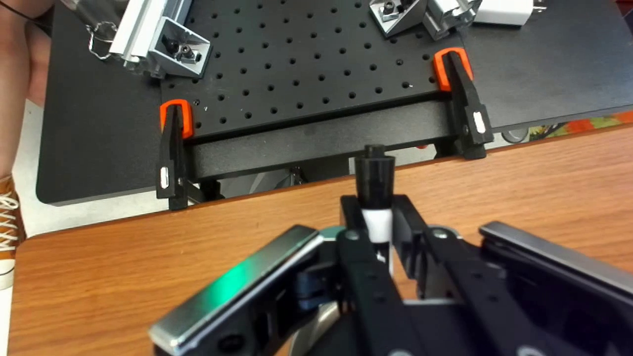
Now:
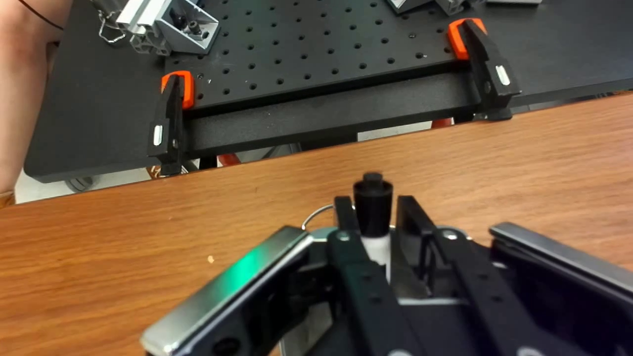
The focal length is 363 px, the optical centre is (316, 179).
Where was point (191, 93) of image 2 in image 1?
[189, 123]
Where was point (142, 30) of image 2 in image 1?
[136, 59]
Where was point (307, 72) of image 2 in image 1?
[300, 101]
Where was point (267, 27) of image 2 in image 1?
[259, 48]
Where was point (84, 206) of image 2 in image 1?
[102, 239]
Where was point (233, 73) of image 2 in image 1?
[228, 100]
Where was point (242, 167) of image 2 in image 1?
[245, 202]
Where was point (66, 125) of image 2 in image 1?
[69, 151]
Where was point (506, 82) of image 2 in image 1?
[481, 130]
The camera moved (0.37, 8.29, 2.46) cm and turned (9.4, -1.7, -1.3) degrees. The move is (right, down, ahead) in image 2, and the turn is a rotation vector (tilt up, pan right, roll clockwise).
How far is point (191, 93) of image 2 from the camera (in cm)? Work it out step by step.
Match in image 1: (189, 123)
Lens distortion: small
Corrected for the turn = (189, 123) rotated by (-9.4, 1.7, 1.3) degrees = (203, 181)
Shift in y = 181 − 93 = 88 px
Pixels from centre = 181 − 179 = 2 px
Depth = (focal length × move down − pixels from centre × move ahead) / shift = (363 × 8.29 − 2 × 2.46) / 88 = (3009.27 − 4.92) / 88 = 3004.35 / 88 = 34.1 cm
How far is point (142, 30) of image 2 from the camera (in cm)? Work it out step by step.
Match in image 1: (136, 59)
Lens distortion: small
Corrected for the turn = (136, 59) rotated by (-9.4, 1.7, 1.3) degrees = (158, 120)
Shift in y = 120 − 30 = 90 px
Pixels from centre = 120 − 179 = -59 px
Depth = (focal length × move down − pixels from centre × move ahead) / shift = (363 × 8.29 − (-59) × 2.46) / 90 = (3009.27 − (-145.14)) / 90 = 3154.41 / 90 = 35.0 cm
